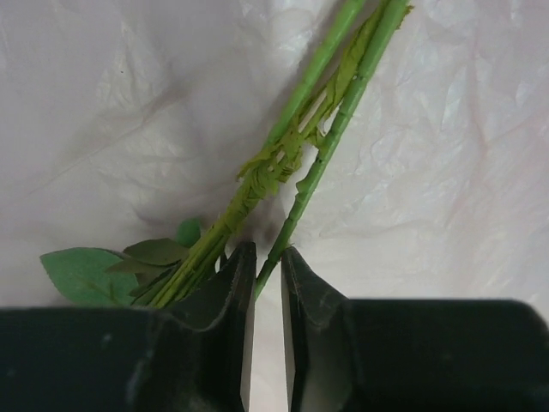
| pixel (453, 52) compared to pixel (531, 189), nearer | pixel (453, 52) |
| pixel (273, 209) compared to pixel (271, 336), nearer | pixel (273, 209) |
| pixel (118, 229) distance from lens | 12.9 centimetres |
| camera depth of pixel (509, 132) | 12.9 centimetres |
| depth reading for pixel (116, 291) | 13.7 centimetres |
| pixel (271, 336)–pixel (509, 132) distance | 15.0 centimetres |
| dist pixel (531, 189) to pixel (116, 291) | 18.5 centimetres |
